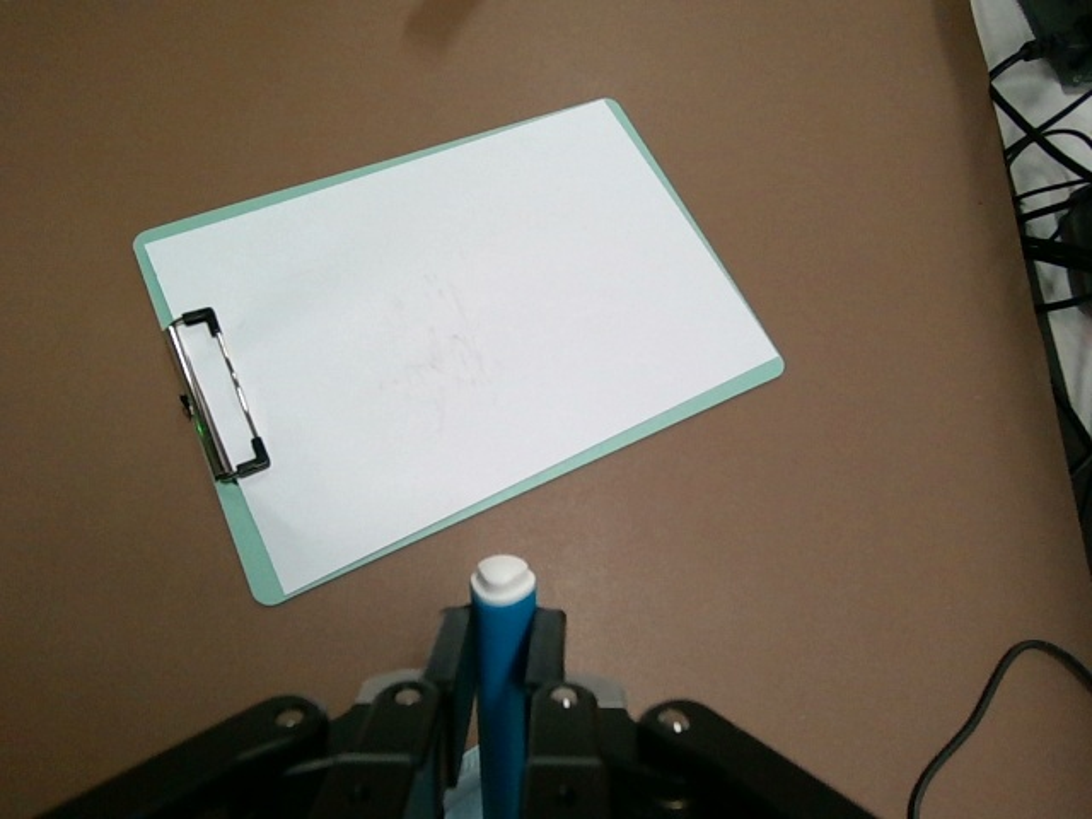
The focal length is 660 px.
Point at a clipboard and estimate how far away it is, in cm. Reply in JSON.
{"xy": [468, 316], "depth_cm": 37.2}
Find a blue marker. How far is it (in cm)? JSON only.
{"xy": [502, 584], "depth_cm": 15.0}
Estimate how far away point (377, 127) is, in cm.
41.3
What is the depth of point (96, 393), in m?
0.331
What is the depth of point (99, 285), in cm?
35.2
